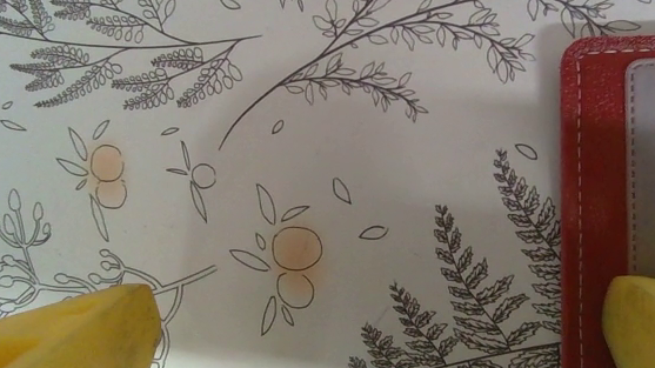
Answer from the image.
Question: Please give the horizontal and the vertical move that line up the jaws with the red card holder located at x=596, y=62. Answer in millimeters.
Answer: right by 43 millimetres and up by 45 millimetres

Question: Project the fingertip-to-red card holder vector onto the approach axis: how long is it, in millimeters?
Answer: 20 millimetres

